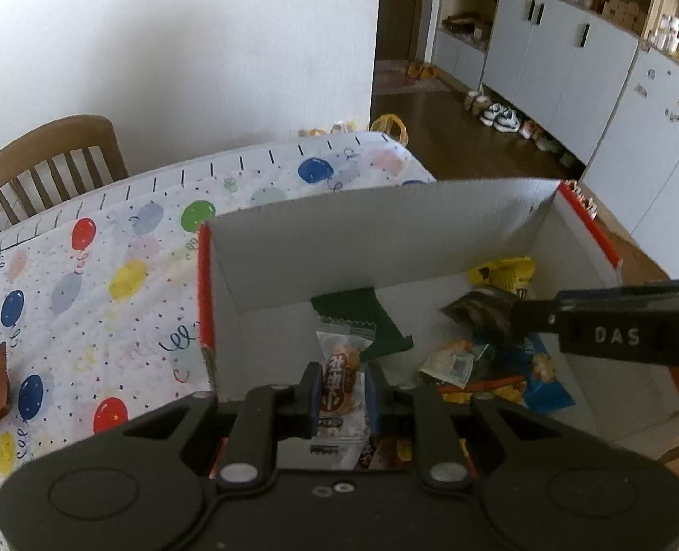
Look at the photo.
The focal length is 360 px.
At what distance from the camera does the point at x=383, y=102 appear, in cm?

209.4 cm

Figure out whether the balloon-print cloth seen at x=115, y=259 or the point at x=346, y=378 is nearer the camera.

The point at x=346, y=378

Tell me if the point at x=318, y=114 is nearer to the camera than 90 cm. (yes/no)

No

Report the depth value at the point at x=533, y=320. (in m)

0.159 m

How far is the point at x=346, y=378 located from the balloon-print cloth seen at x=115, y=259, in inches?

11.8 in

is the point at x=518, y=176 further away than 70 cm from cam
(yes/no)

Yes

